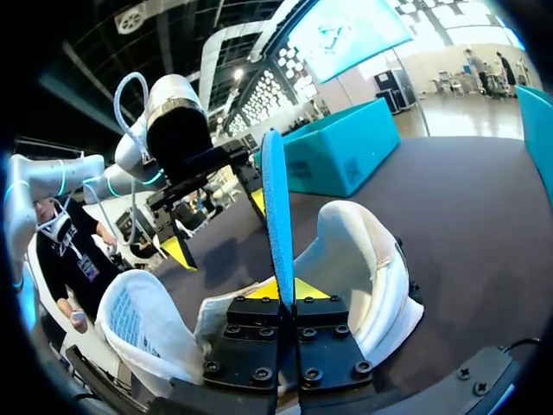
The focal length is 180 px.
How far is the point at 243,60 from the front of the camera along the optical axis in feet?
14.896

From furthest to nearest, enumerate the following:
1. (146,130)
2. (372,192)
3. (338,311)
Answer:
(372,192) > (146,130) > (338,311)

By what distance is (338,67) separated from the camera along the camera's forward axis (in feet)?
3.575

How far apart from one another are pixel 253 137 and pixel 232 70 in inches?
109.49

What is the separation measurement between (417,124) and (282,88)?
458.8cm

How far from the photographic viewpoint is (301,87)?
199.46 inches

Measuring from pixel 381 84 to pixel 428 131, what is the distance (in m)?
4.342

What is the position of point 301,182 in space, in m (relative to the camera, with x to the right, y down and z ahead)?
(0.034, -0.075, 0.451)

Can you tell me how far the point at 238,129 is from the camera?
6320 millimetres

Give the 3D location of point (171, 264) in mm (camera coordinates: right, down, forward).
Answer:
(-459, 202, 588)

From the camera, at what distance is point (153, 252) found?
281.5cm

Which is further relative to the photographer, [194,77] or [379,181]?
[194,77]

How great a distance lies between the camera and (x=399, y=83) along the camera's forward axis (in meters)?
3.406

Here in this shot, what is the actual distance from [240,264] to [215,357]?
310mm

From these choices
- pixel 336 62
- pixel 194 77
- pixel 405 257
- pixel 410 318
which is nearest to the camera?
pixel 410 318

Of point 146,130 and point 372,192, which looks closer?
point 146,130

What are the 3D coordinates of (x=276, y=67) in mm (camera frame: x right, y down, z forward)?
(-398, -5023, 4791)

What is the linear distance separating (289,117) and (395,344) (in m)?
6.739

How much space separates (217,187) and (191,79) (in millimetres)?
4284

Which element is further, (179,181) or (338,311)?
(179,181)

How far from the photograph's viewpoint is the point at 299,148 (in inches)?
14.32

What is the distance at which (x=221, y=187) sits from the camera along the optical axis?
9.169ft

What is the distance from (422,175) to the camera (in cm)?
26.9
